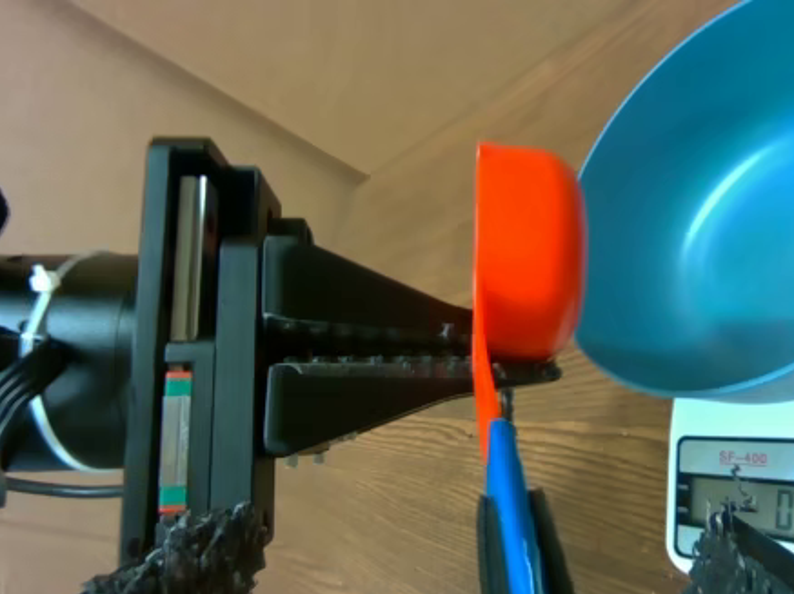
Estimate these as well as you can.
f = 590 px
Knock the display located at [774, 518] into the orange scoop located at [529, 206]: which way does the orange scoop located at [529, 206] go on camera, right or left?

left

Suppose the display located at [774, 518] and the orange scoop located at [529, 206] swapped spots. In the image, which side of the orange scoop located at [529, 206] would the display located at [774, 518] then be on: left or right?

left

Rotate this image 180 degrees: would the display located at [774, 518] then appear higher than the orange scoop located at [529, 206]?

yes

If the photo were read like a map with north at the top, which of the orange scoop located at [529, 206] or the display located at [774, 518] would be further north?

the orange scoop

